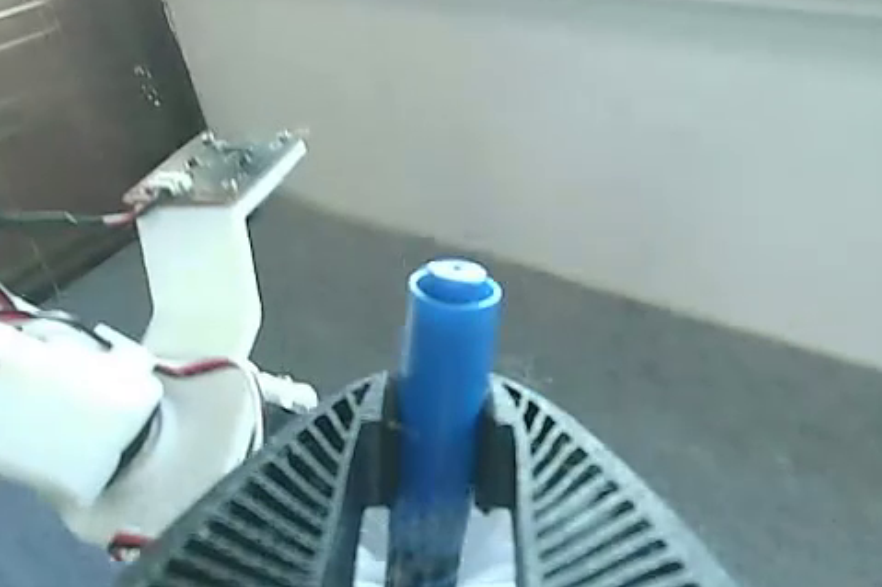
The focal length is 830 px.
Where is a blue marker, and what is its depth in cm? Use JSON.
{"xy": [453, 297], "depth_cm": 11.9}
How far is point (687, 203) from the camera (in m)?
0.559
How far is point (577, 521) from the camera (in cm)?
9.8
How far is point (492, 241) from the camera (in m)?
0.688
